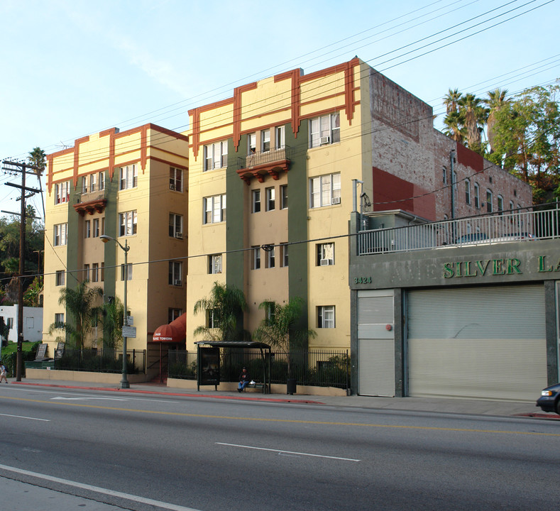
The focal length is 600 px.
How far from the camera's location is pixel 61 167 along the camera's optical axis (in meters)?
47.8

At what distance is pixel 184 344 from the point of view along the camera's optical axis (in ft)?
134

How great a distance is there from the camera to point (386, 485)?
812cm

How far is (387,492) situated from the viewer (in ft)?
25.4

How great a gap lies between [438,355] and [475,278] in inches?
141

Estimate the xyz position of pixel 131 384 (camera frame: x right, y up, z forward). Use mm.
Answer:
(-9110, -7911, 37094)

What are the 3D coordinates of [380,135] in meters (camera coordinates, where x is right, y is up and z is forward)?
(5.21, 6.22, 31.44)

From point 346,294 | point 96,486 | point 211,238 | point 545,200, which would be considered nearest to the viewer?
point 96,486

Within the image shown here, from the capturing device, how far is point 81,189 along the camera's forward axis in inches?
1810

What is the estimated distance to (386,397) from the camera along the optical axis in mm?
25453

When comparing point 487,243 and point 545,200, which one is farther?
point 545,200

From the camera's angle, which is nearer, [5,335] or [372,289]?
[372,289]

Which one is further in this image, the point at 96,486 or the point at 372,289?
the point at 372,289

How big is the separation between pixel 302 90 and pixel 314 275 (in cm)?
1010

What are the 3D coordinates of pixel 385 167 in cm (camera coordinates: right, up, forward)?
(557, 465, 3180)

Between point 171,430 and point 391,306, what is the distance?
14269 millimetres

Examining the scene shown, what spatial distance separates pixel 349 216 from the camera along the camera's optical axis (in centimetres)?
3023

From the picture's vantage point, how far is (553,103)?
5053 centimetres

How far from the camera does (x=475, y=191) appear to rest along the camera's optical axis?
136ft

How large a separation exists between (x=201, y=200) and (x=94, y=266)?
12.4 meters

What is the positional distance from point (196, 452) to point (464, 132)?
57.4m

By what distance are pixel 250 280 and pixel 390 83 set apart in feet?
43.8

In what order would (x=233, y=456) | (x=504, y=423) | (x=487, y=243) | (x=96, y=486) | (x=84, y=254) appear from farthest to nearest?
1. (x=84, y=254)
2. (x=487, y=243)
3. (x=504, y=423)
4. (x=233, y=456)
5. (x=96, y=486)
